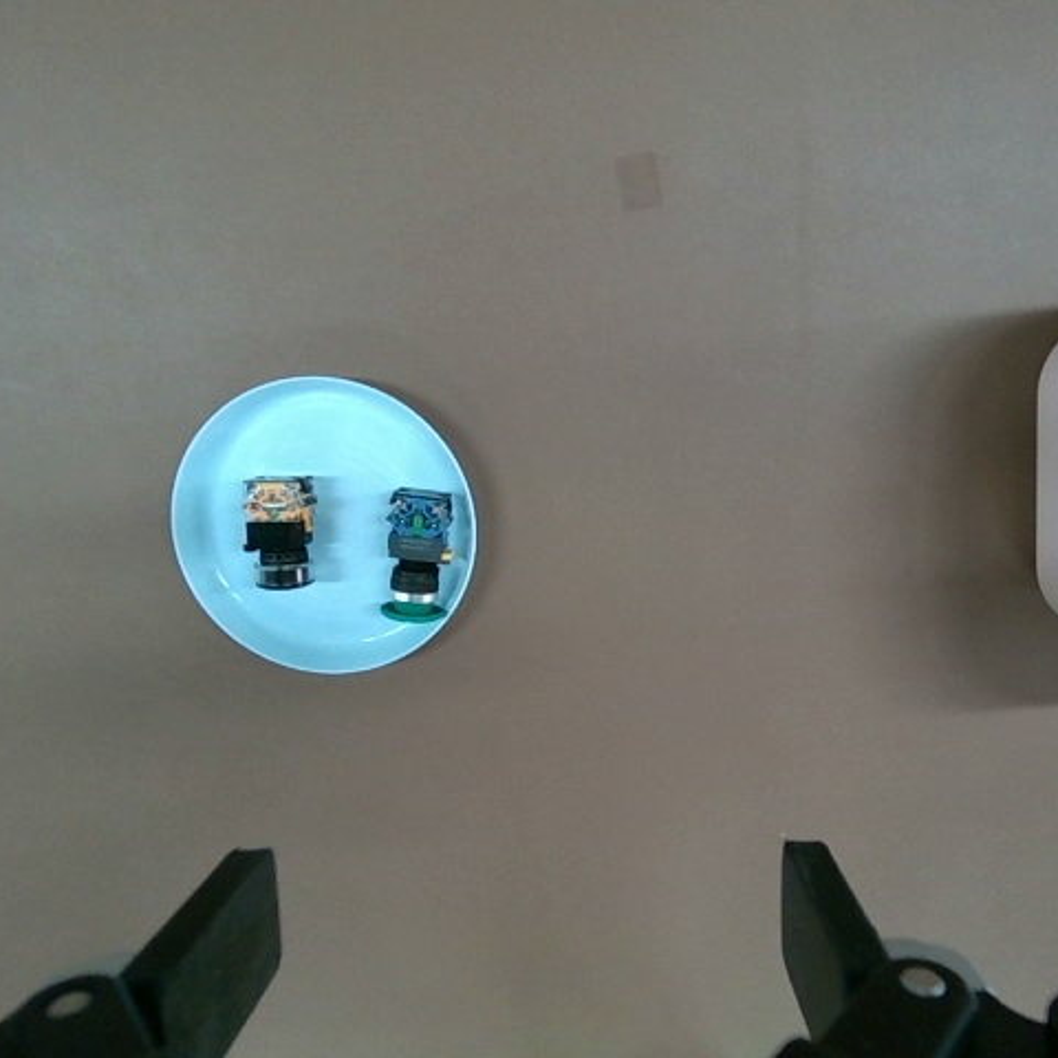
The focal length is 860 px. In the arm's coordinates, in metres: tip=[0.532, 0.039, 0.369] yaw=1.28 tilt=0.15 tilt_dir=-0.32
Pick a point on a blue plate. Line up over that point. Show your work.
Blue plate: at (340, 430)
Where the gripper would land: (573, 494)
Offset right in the picture ~ -0.141 m
Offset up in the picture ~ 0.042 m
Picture right, in the arm's axes = (cos(yaw), sin(yaw)) = (cos(1.28), sin(1.28)) = (0.287, 0.958)
Picture up, in the arm's axes = (-sin(yaw), cos(yaw)) = (-0.958, 0.287)
Move = offset right * picture right + offset up * picture up = -0.141 * (0.287, 0.958) + 0.042 * (-0.958, 0.287) = (-0.081, -0.123) m
New position = tip + move = (0.532, 0.039) + (-0.081, -0.123) = (0.451, -0.084) m
Distance to move = sqrt((-0.081)**2 + (-0.123)**2) = 0.147 m
Lined up before the move (within 0.02 m)? 0.147 >= 0.02, so no
